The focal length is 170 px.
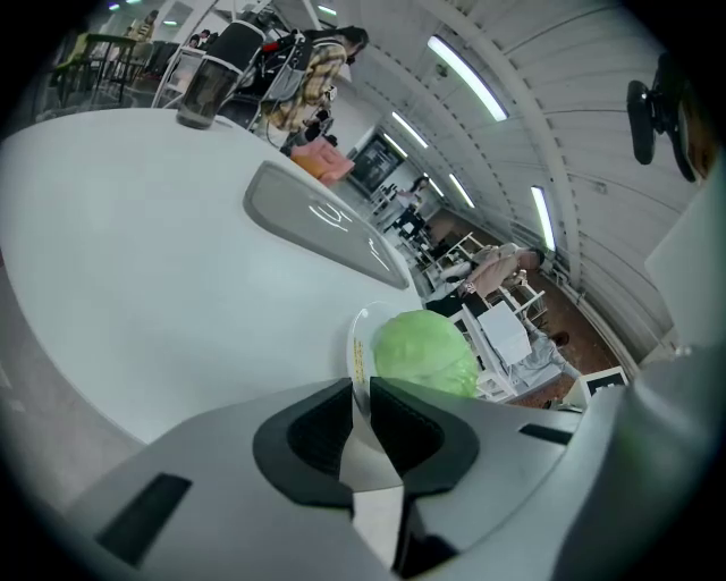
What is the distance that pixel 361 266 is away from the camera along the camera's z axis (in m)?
0.280

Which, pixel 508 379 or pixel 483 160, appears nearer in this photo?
pixel 508 379

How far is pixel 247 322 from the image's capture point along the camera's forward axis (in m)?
0.106

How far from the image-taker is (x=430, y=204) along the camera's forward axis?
5175 millimetres

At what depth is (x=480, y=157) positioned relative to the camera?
2.566 meters

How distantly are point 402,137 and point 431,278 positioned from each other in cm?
470.3

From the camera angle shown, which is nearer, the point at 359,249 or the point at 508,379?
the point at 359,249

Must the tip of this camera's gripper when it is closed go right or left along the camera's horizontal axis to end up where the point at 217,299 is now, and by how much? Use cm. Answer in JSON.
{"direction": "left", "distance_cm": 10.9}

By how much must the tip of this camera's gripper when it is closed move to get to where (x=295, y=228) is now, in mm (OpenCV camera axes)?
(-97, -134, 101)

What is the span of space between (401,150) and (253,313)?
645.1 cm

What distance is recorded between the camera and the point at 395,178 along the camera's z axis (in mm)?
5050

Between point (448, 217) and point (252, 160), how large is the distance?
20.396 feet

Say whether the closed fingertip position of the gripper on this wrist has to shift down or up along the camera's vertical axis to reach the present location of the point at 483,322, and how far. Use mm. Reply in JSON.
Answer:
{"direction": "down", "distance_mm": 195}

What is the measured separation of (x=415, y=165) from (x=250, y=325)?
6493 mm

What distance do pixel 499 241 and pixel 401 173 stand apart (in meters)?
3.699

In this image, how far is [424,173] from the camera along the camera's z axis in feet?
15.920

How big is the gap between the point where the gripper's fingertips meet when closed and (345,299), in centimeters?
10.9

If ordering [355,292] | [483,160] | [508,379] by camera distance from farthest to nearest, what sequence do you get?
[483,160], [508,379], [355,292]

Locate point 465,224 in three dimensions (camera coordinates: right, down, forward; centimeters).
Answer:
(321.7, -205.4, 470.6)

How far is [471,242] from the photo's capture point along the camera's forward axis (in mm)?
4297

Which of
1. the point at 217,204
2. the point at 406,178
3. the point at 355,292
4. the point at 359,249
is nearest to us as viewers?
the point at 217,204

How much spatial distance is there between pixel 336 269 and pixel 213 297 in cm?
15.5

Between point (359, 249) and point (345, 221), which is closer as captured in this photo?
point (359, 249)

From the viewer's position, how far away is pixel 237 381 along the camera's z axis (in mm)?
80

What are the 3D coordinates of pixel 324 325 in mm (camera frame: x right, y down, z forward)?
(-35, 33, 157)

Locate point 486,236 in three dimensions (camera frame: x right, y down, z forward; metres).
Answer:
(3.540, -1.527, 4.191)

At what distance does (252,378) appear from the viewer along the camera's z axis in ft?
0.285
